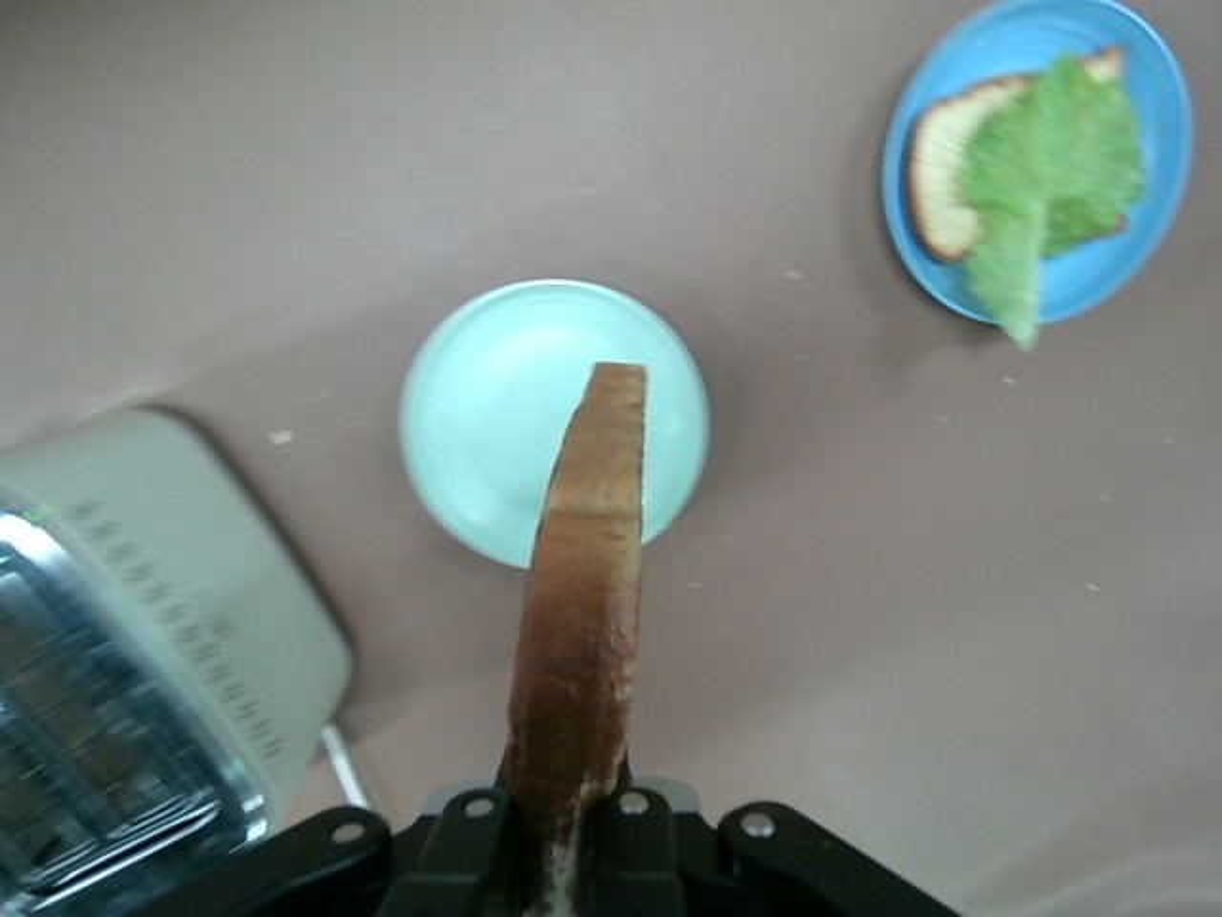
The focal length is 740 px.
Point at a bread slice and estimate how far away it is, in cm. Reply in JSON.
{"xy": [583, 595], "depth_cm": 11.5}
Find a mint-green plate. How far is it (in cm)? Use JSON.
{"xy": [478, 411], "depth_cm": 50.2}
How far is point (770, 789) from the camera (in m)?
0.615
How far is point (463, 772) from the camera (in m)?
0.589
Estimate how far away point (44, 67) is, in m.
0.433
